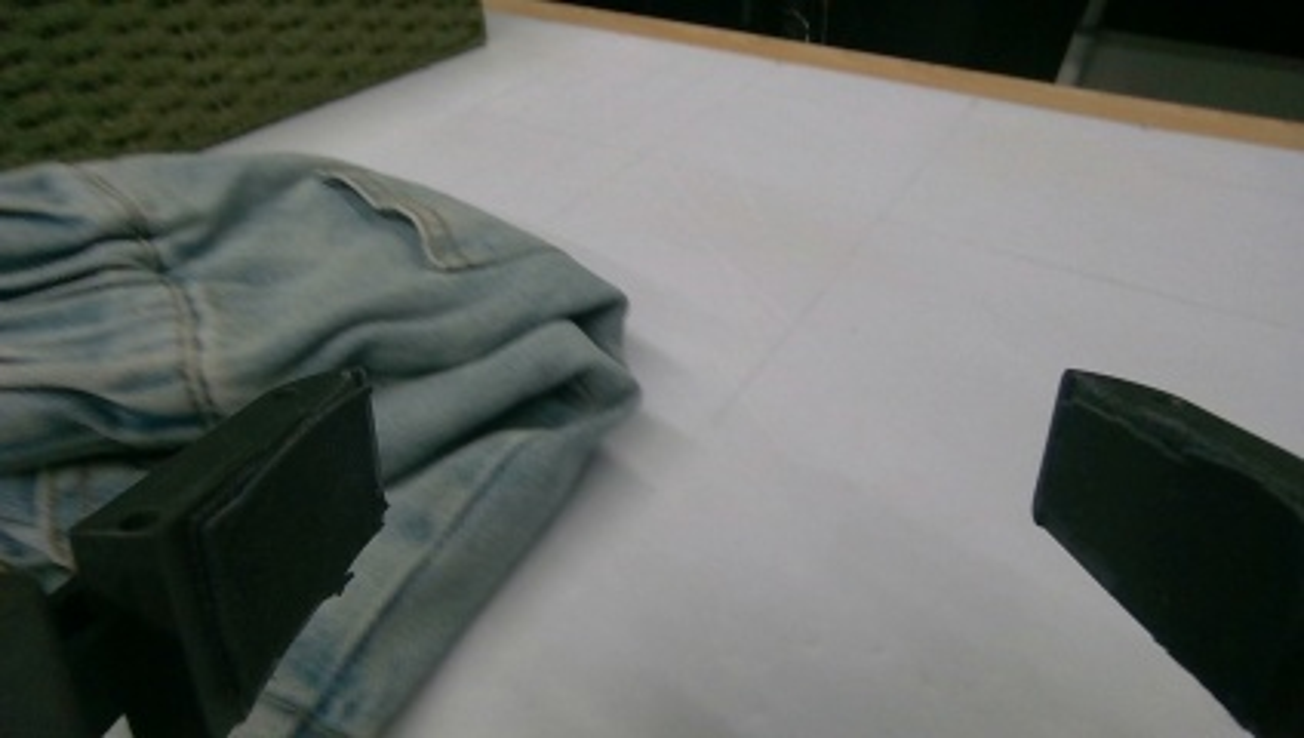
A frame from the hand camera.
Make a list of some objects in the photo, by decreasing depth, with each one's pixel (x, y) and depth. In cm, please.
green woven basket: [78, 78], 29.9 cm
folded blue denim garment: [146, 299], 17.0 cm

